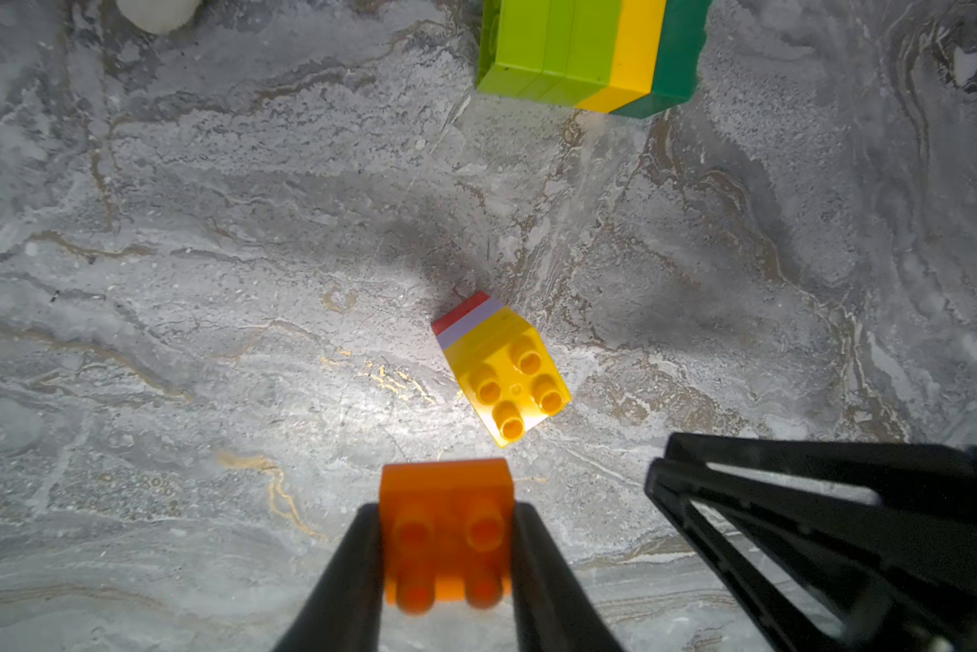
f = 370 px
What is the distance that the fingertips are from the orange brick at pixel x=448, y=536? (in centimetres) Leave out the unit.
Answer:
1.0
